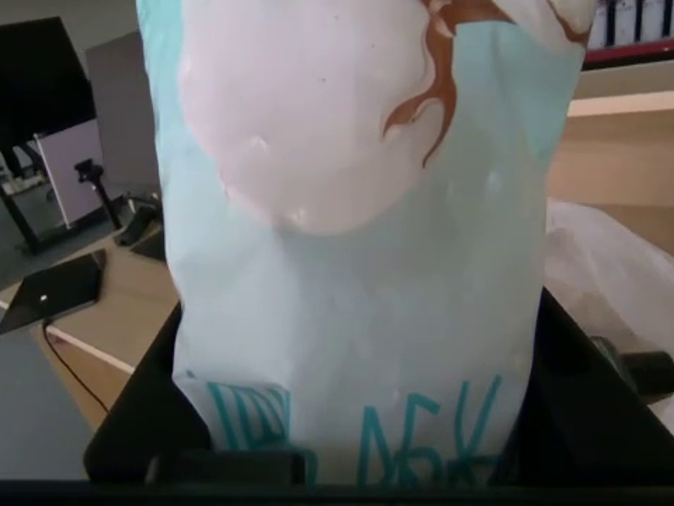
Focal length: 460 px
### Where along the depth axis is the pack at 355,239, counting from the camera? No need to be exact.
around 0.06 m

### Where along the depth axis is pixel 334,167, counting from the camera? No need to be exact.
around 0.06 m

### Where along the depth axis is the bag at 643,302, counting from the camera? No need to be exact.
around 0.35 m

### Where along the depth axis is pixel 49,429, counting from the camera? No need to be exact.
around 1.74 m

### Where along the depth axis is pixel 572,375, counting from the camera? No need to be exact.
around 0.08 m

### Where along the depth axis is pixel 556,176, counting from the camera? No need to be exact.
around 0.63 m

